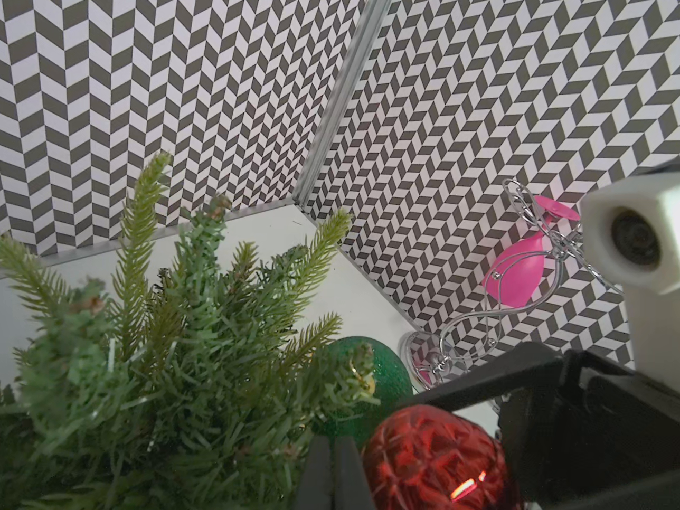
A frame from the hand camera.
Would you say the red ornament at [443, 489] is left or right of the gripper?
Answer: right
Is the arm lined up on the green ornament at [387, 381], give or take 2 cm? Return a boolean.
Answer: false
Seen from my wrist camera, is the red ornament at [443, 489] above or below my line, and how far, in cm? Number only. Use signs: + is up.
Answer: -1.5
How far ahead of the fingertips is the green ornament at [387, 381], measured along the gripper's pointing direction, in cm? Number only.
Answer: 5.9
